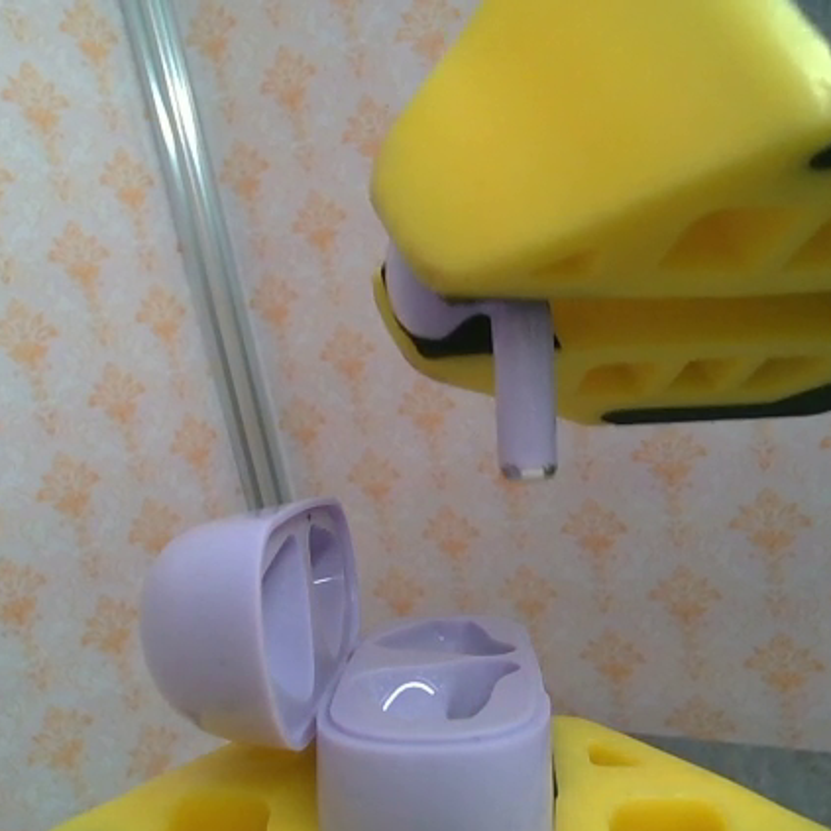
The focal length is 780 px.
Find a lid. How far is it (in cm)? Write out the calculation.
Position in the image: (250, 623)
Opposite edges: (249, 515), (249, 741)
Span in pixels = 741 - 515 = 226 px
True span ~ 1.8 cm
Distance from the camera = focal length * true span / span in pixels = 780 * 1.8 / 226 = 6.2 cm
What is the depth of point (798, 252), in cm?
7.4
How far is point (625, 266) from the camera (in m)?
0.070
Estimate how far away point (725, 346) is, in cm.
9.0
